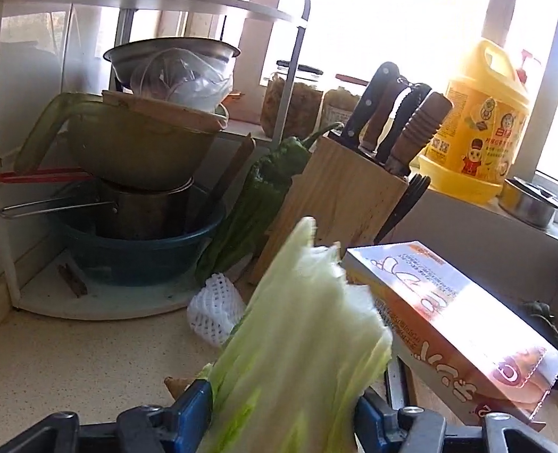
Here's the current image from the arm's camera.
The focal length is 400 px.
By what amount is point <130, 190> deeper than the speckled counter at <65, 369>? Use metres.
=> Roughly 0.100m
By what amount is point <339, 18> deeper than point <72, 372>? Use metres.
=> Roughly 0.259m
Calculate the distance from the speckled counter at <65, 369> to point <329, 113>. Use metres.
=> Roughly 0.456m
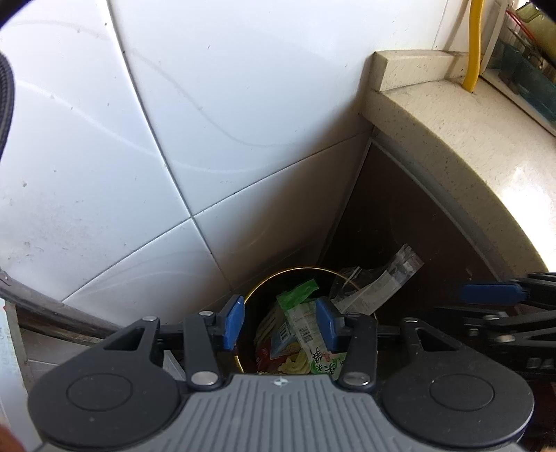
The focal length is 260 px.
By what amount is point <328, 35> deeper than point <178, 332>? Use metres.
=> Roughly 0.059m
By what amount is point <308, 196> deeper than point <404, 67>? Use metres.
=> Roughly 0.136m
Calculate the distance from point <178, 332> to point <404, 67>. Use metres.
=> Roughly 0.289m
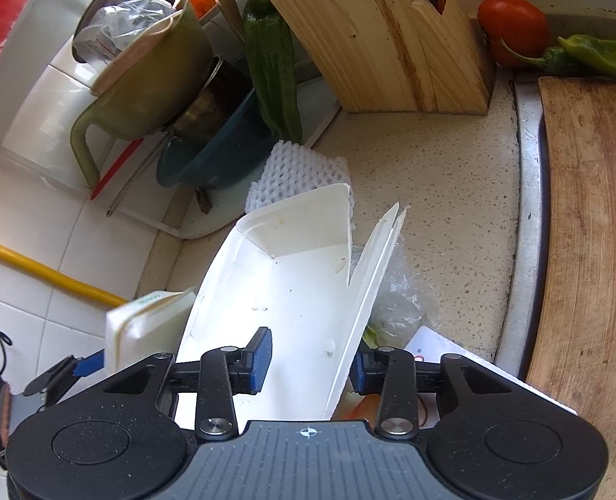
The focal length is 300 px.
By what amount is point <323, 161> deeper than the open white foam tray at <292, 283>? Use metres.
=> Roughly 0.092m
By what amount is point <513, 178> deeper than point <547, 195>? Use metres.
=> Roughly 0.027m
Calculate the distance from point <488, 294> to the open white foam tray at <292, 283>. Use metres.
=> Roughly 0.117m
